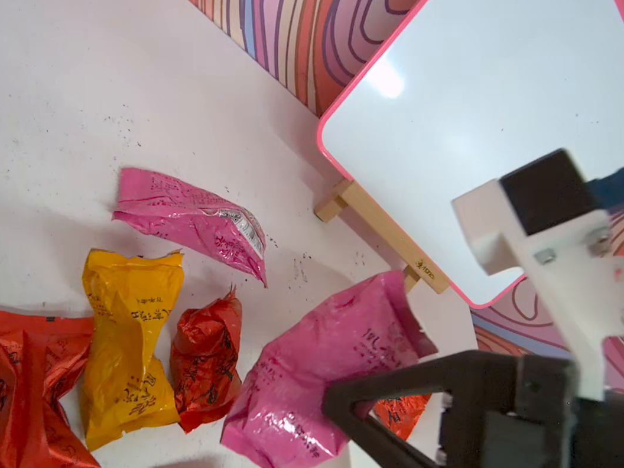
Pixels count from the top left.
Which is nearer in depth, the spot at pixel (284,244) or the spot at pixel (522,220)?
The spot at pixel (522,220)
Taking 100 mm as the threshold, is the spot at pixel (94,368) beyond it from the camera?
Yes
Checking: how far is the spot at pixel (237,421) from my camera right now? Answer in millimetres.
211 mm
